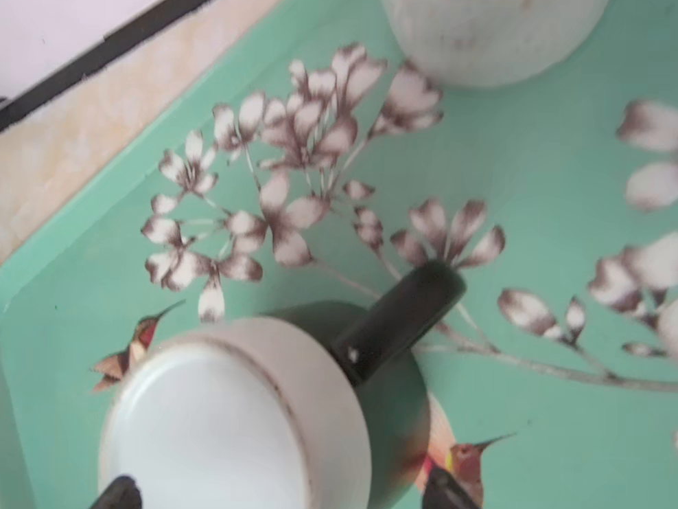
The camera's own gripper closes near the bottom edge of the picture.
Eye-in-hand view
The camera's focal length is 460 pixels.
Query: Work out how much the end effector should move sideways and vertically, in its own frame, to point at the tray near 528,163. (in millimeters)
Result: It's 104 millimeters to the right and 27 millimeters up.
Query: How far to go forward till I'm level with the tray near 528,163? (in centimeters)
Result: About 11.7 centimeters along the axis.
